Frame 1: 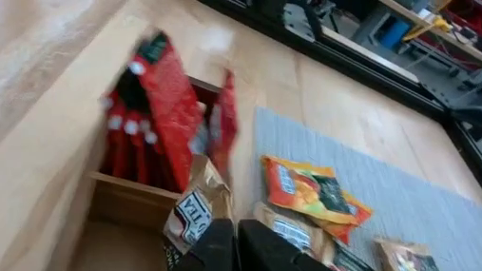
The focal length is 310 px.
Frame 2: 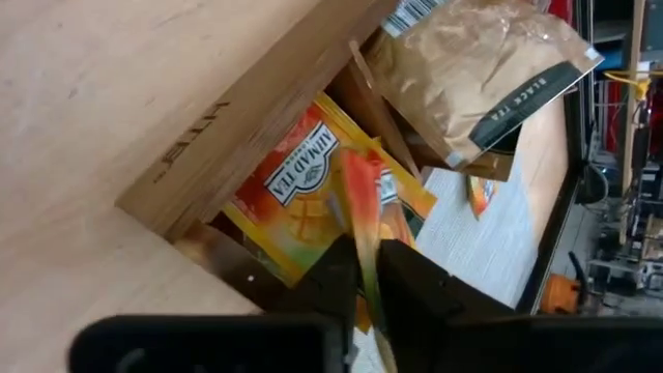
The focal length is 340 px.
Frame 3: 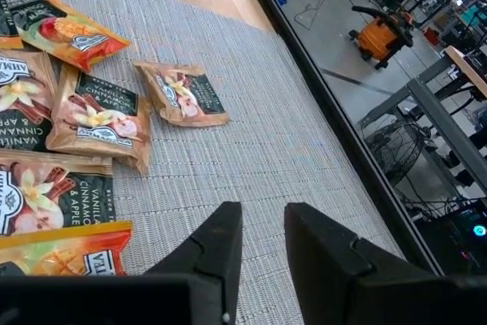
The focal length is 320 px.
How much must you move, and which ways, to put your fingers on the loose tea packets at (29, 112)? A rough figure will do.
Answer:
5 in left, 1 in up and 3 in forward to reach the loose tea packets at (29, 112).
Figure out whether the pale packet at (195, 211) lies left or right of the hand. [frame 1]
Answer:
That's left.
